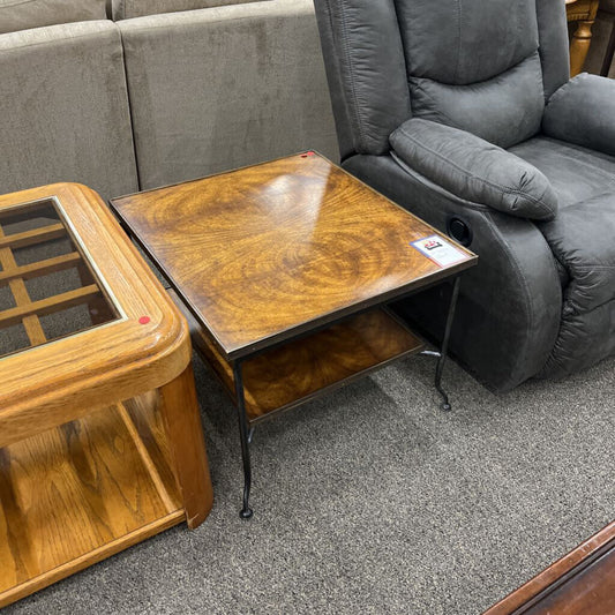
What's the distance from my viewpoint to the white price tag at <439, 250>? 97.3 in.
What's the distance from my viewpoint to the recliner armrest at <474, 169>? 101.9 in.
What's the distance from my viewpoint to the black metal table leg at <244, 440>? 93.0 in.
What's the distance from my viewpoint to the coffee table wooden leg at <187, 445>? 89.5 in.
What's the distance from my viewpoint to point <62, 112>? 116.9 in.
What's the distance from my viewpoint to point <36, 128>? 116.3 in.
